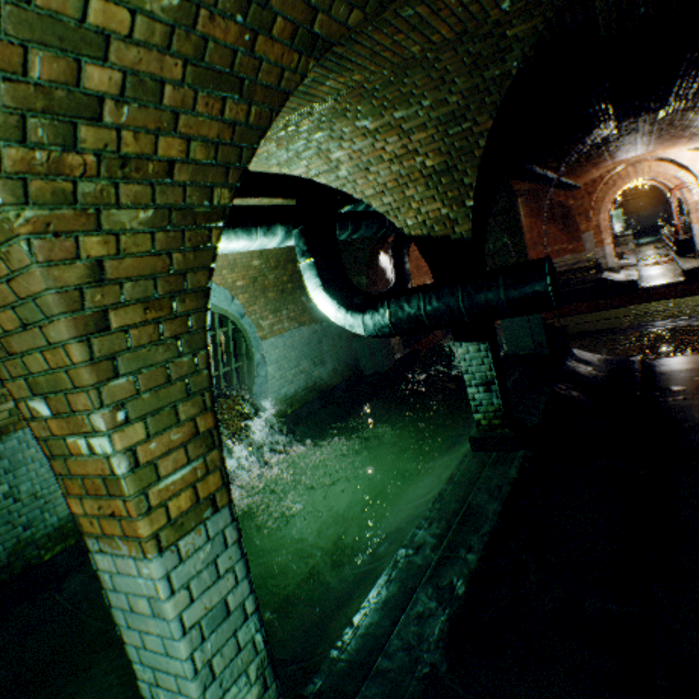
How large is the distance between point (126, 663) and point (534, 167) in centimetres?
1158

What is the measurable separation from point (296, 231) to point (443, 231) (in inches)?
82.1

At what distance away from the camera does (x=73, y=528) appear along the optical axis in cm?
659

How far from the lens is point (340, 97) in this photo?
14.6 ft

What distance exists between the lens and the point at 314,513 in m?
7.21

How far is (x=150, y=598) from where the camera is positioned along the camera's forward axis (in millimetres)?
2093

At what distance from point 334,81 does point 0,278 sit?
335 centimetres

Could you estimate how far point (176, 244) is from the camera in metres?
2.05

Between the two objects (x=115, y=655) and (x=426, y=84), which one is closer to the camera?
(x=426, y=84)

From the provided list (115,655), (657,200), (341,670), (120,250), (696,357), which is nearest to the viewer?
(120,250)

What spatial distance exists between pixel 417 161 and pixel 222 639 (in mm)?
4803

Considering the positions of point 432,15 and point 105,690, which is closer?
point 432,15

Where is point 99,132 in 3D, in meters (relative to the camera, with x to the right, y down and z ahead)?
(-0.84, -0.74, 1.61)

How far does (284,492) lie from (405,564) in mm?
3683

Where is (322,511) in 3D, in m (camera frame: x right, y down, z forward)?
(-0.39, 2.33, 7.20)

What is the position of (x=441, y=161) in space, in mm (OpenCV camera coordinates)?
(1037, -2112, 5286)

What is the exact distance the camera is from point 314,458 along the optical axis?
29.6ft

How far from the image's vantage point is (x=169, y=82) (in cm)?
173

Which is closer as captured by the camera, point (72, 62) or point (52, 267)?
point (72, 62)

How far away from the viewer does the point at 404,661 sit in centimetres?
353

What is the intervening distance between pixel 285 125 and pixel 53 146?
3.72 m

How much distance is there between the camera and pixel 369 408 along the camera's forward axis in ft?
36.9

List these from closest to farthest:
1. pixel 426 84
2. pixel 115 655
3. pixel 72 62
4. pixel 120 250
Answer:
pixel 72 62 < pixel 120 250 < pixel 426 84 < pixel 115 655
